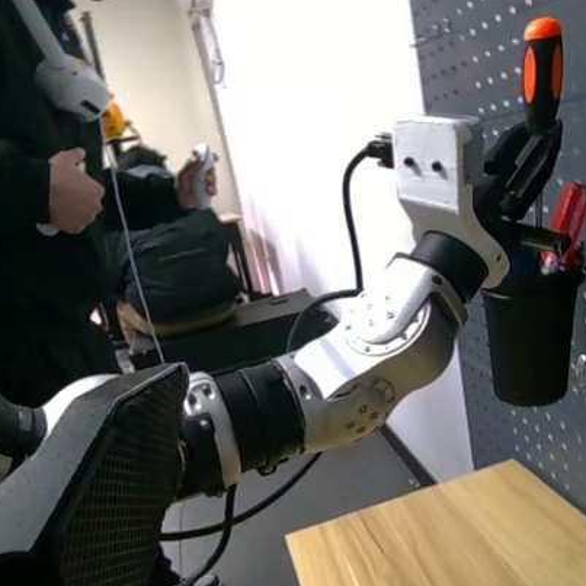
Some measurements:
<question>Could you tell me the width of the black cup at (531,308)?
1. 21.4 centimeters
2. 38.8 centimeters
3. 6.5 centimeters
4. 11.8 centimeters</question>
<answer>3</answer>
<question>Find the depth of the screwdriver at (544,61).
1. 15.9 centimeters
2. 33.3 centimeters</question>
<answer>2</answer>
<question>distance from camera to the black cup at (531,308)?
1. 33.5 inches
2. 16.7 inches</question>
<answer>2</answer>
